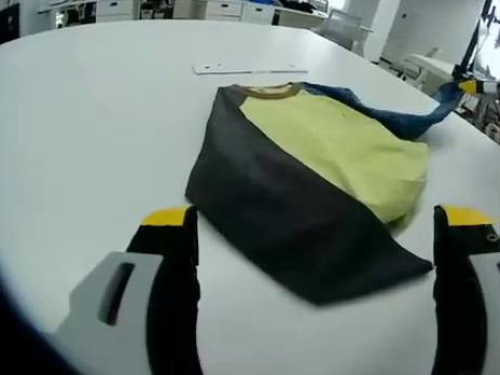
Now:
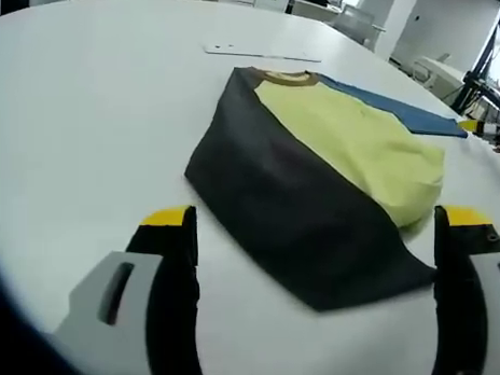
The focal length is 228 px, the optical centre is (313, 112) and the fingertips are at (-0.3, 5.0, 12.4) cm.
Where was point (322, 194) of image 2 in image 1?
[308, 198]
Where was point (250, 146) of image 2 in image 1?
[238, 159]
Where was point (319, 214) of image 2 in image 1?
[307, 217]
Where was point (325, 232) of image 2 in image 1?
[315, 232]
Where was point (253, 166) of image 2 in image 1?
[242, 177]
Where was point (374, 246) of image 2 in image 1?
[364, 243]
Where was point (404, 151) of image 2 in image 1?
[386, 150]
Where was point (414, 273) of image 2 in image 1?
[406, 266]
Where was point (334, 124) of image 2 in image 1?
[318, 131]
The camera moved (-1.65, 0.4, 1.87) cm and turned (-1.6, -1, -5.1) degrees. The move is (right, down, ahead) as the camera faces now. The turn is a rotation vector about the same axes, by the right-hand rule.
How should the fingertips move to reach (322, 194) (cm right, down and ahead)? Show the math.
Same point in image 1: (308, 198)
Lens distortion: too large to triangulate
Depth ≈ 19.0 cm
Right of the camera ≈ 0.8 cm
Down from the camera ≈ 7.1 cm
From the fingertips = (right, down, depth) - fingertips = (0.8, 7.1, 19.0) - (-0.3, 5.0, 12.4) = (1.1, 2.1, 6.6) cm
Between the fingers? no
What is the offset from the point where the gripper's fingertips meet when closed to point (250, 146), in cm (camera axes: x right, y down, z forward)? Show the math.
Same point in image 1: (238, 159)
Lens distortion: small
With the camera's turn undone = (238, 159) rotated by (1.6, 1, 5.1) degrees = (239, 146)
Disparity in x = 239 - 250 = -11 px
Pixels from centre = 239 - 313 = -74 px
Depth = (focal length · move right - pixels from centre · move ahead) / disparity = (228 · (-1.65) - (-74) · 1.87) / (-11) = (-376.2 - (-138.38)) / (-11) = -237.82 / (-11) = 21.6 cm
Right of the camera ≈ -6.2 cm
Down from the camera ≈ 3.3 cm
From the fingertips = (right, down, depth) - fingertips = (-6.2, 3.3, 21.6) - (-0.3, 5.0, 12.4) = (-5.9, -1.7, 9.2) cm
Between the fingers? no
